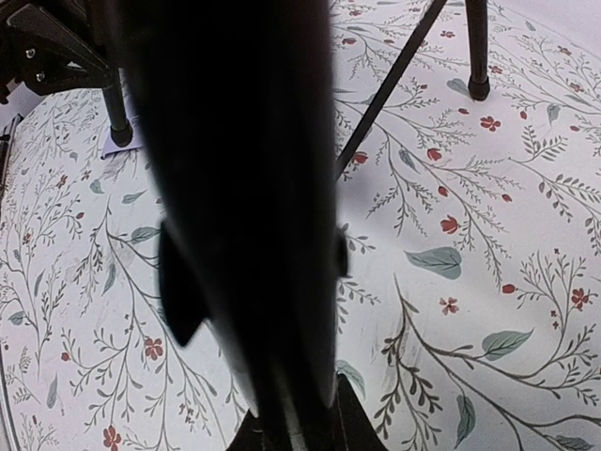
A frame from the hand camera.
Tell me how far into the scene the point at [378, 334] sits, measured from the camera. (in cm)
Roughly 15.8 cm from the viewpoint.
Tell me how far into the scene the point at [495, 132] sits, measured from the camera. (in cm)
Roughly 20.4 cm from the viewpoint.
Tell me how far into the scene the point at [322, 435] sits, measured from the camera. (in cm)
Roughly 6.1 cm from the viewpoint.
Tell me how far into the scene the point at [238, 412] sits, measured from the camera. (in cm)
Roughly 15.1 cm from the viewpoint.
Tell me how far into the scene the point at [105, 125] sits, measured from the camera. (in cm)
Roughly 32.3 cm from the viewpoint.
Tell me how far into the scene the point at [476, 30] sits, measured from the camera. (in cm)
Roughly 17.2 cm from the viewpoint.
